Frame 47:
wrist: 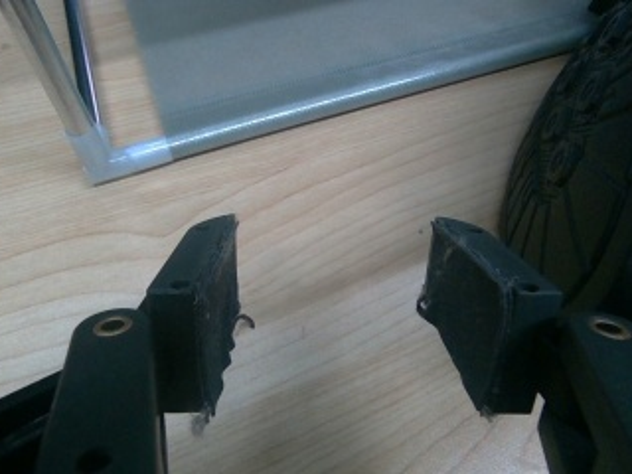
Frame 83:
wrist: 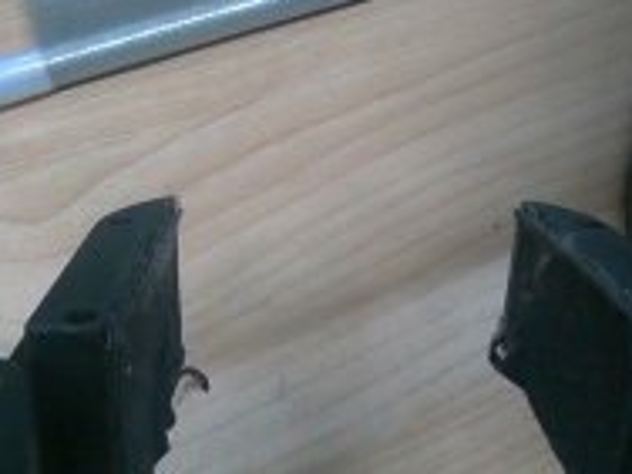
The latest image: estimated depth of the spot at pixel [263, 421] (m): 0.14
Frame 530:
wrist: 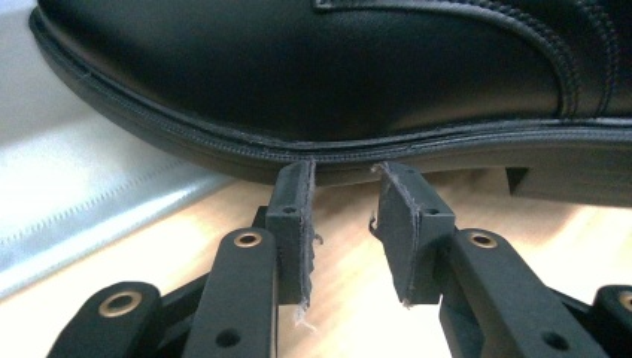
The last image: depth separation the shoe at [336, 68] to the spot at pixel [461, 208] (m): 0.06
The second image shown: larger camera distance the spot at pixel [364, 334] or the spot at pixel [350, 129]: spot at pixel [350, 129]
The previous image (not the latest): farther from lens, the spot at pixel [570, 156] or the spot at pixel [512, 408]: spot at pixel [570, 156]
